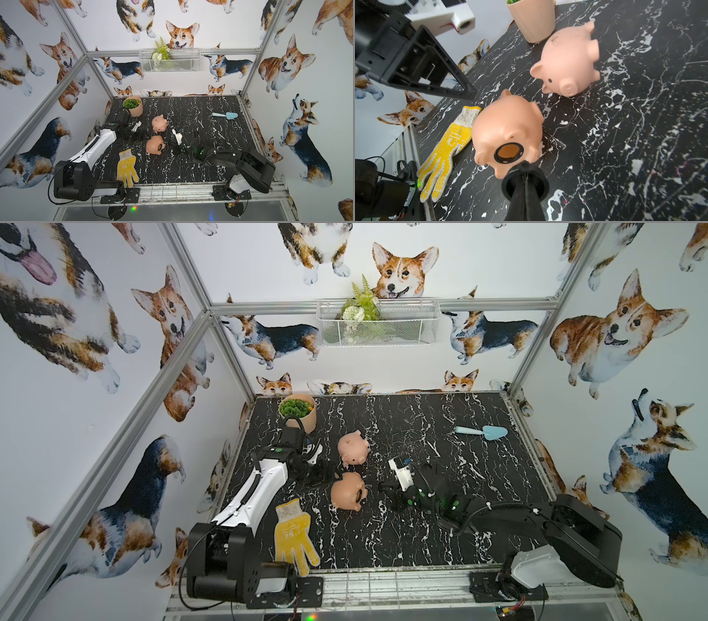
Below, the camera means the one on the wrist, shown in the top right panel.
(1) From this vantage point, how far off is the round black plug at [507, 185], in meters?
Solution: 0.088m.
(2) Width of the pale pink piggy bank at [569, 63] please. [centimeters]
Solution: 11.0cm.
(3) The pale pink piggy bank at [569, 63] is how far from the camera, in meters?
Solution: 0.187m.
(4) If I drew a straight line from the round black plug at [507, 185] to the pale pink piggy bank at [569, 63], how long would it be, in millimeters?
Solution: 173mm.
